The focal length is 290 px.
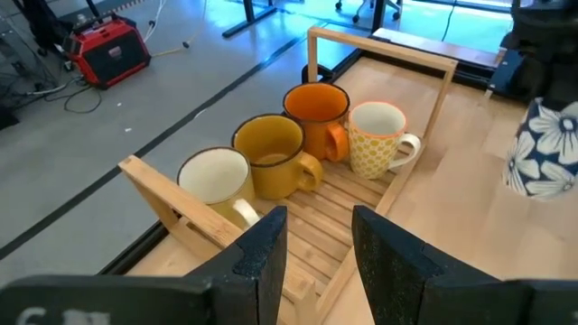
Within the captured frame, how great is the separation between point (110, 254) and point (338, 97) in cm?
141.8

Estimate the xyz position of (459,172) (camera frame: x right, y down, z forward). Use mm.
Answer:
(289, 12, 502)

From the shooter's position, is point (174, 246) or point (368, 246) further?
point (174, 246)

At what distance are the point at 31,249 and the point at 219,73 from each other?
175.4 centimetres

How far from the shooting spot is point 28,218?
157.0 centimetres

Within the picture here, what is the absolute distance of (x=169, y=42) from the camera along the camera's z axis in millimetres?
2941

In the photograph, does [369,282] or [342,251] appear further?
[342,251]

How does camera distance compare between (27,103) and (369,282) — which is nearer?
(369,282)

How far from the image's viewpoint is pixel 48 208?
160.5cm

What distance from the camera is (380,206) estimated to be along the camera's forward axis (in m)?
0.448

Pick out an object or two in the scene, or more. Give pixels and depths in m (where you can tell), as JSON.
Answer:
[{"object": "amber-yellow mug", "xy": [271, 155]}, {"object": "orange mug", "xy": [315, 113], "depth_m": 0.537}, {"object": "white mug", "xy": [217, 176], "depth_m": 0.375}]

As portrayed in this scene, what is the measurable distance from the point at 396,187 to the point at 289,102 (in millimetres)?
229

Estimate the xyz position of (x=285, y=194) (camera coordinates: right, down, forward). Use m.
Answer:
(-0.009, 0.047, 0.477)

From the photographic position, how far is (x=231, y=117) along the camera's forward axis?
2.095m

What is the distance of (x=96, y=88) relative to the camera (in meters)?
2.432

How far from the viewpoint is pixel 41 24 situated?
2491 millimetres

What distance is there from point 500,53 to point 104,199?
187.9cm

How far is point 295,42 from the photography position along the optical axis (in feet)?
9.207
